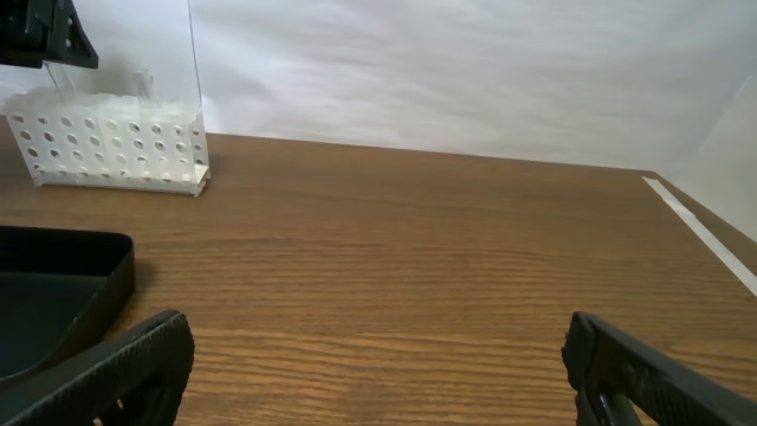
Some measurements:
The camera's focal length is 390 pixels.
1. If you had to point to where the black tray at 66,268 is, would you point right or left of centre?
[a] left
[b] right
a
2. Of the two sideways gaps around the white perforated rack at 111,141, is the gap to the left border the larger one?
[a] yes
[b] no
b
